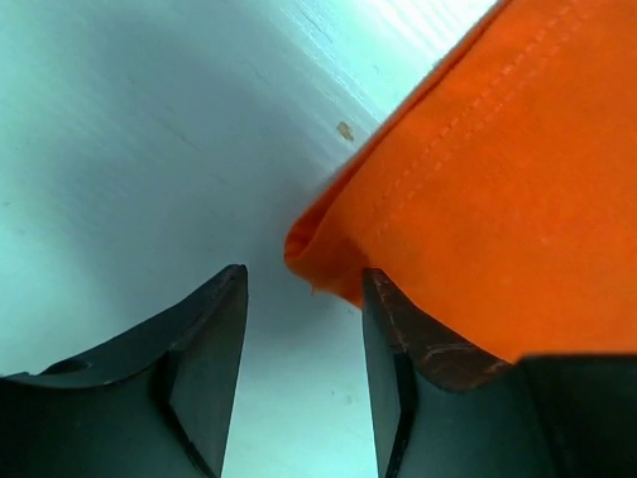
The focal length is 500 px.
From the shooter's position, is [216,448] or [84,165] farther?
[84,165]

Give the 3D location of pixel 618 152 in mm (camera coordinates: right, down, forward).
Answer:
(88, -26, 144)

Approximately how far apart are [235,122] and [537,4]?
8.3 cm

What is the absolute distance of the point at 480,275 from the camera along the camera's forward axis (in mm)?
163

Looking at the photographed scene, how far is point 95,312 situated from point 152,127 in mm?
68

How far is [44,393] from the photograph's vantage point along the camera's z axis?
0.04 m

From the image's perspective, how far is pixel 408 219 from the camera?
0.494 feet

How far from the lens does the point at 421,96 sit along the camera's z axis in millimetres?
133

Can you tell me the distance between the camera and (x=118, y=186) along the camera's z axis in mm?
140

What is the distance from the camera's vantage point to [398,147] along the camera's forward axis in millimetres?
138

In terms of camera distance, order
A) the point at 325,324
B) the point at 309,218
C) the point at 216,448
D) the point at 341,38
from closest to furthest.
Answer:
the point at 216,448, the point at 341,38, the point at 309,218, the point at 325,324

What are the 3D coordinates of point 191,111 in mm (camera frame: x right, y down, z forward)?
(-34, -34, 131)

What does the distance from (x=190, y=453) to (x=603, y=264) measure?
0.15 m

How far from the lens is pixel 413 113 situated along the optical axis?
0.13 m

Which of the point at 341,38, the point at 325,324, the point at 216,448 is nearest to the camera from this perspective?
the point at 216,448

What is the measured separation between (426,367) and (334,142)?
0.08m

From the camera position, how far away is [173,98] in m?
0.13

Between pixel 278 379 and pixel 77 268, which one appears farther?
pixel 278 379

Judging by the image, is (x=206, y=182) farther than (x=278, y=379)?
No

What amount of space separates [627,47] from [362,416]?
12.6cm

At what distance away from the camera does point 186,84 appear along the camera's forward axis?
0.13 m

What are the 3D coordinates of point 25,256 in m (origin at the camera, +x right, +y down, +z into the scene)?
(-0.089, 0.005, 0.150)

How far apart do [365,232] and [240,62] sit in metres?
0.06
